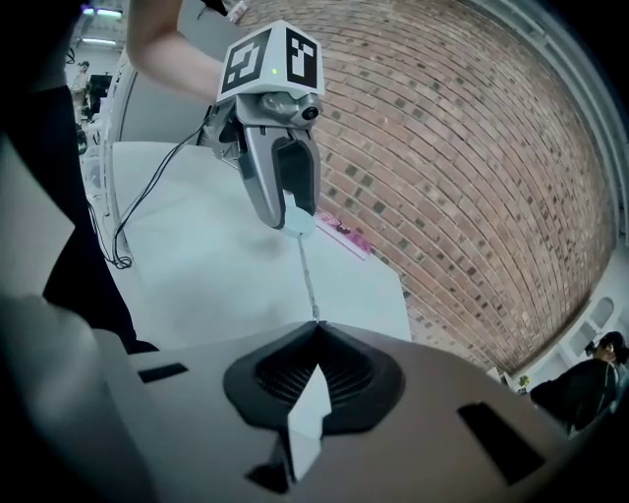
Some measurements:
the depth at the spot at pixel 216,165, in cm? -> 50.3 cm
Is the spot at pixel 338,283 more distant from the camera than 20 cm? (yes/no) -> Yes
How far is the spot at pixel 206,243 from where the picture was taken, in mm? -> 220 mm
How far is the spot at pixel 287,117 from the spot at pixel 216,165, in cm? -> 59.1 cm
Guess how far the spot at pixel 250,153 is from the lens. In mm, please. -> 107 mm
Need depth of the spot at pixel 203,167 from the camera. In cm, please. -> 42.9 cm
